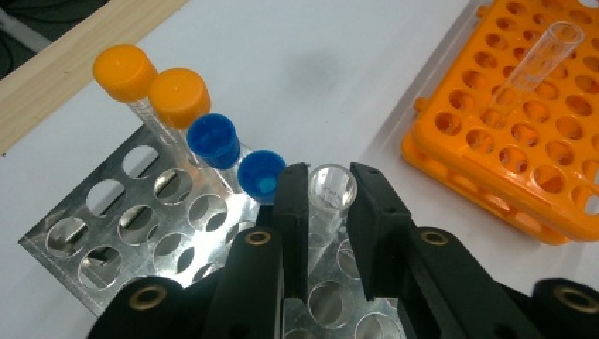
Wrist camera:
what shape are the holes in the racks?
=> Round, circular holes
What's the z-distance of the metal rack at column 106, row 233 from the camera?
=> 14.3 centimeters
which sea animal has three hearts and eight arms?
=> An octopus
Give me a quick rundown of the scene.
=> A black gripper is at a clear, open tube over a shiny metal rack on a white surface. The metal rack also holds tubes with orange and blue tops. Off to the right is an orange rack with a clear tube in it.
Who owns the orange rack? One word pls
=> Unknown
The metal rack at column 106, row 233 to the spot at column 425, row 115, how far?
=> 19.5 centimeters
